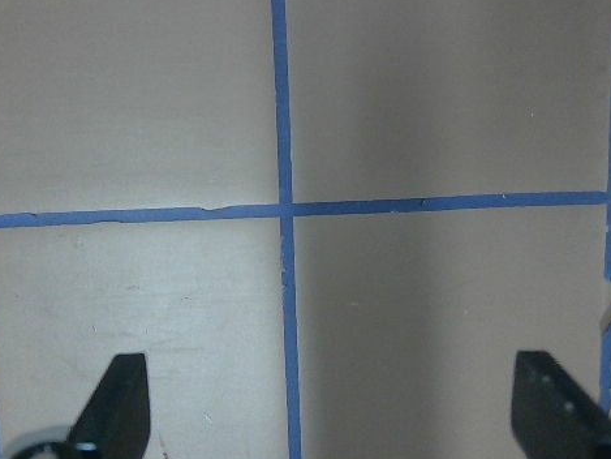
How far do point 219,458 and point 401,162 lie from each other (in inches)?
10.56

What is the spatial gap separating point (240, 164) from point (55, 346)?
7.86 inches

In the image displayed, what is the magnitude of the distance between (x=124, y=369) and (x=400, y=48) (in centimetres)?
35.4

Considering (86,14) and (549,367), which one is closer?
(549,367)

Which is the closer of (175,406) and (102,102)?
(102,102)

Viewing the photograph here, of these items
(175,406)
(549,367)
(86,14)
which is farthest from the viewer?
(175,406)

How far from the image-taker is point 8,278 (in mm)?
454

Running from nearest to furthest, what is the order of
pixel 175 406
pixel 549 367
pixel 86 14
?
pixel 549 367, pixel 86 14, pixel 175 406

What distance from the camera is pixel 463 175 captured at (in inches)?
17.53

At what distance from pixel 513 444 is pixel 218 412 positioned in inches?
9.04

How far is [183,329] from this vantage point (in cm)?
46.1

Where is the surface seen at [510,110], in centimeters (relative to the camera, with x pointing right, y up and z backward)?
(14.6, 8.5, -43.8)

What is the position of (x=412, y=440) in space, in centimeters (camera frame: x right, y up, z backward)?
(8.2, -16.3, -47.7)

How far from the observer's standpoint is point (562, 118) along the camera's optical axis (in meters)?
0.439

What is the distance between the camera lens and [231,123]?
43.7 cm

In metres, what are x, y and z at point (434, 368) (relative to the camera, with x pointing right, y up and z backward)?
(0.098, -0.105, -0.468)

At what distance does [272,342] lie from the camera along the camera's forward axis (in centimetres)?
46.4

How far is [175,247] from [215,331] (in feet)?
0.234

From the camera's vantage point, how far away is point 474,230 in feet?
1.481

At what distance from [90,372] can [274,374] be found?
0.465 feet

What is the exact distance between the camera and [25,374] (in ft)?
1.528

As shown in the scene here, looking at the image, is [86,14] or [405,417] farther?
[405,417]

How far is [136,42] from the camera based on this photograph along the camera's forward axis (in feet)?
1.402
